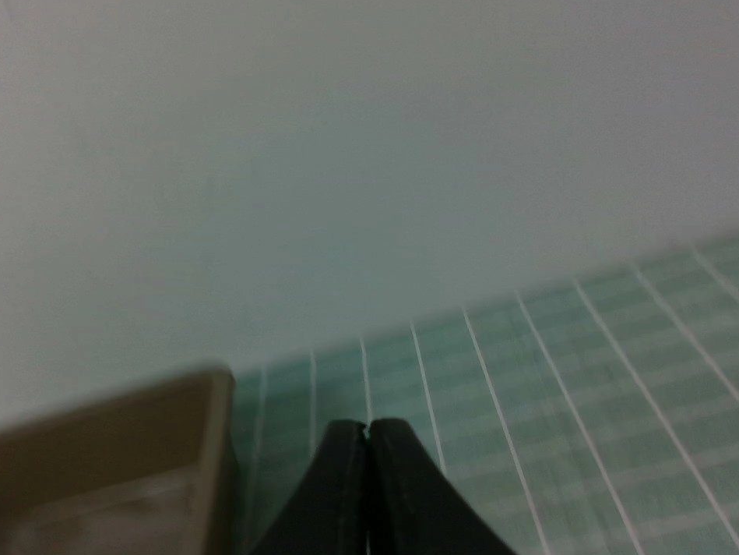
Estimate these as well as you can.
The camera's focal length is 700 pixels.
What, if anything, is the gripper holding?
The gripper is not holding anything.
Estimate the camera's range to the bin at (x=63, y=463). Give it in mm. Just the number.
567
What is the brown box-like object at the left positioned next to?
It is next to the green surface marked with pale lines.
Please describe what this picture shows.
The picture is a dim, blurry view of a green surface with pale grid lines, a brown open container at the lower left, dark gripper fingers at the bottom, and a plain greyish wall or background above.
